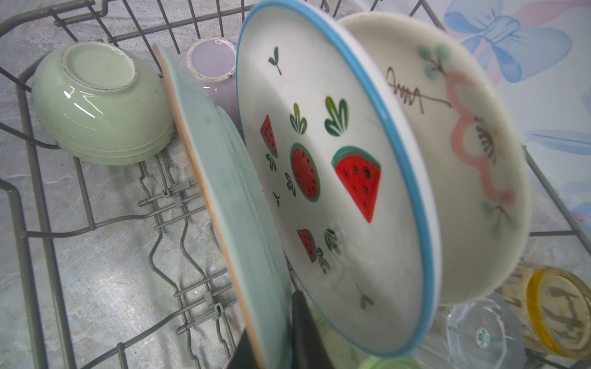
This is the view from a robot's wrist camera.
What distance separates point (x=110, y=140) from the camera? No need to be exact. Tell me briefly.
Answer:
Around 8 in.
I want the depth gap: how far behind the cream floral plate at (x=473, y=159) is point (x=47, y=187)? No need to be exact. Tell me briefly.
Answer:
6 in.
How much deeper does point (x=160, y=318) sit in the image than point (x=307, y=13)? No need to be exact. Answer in a sentence.
Answer:
I'd say 6 in.
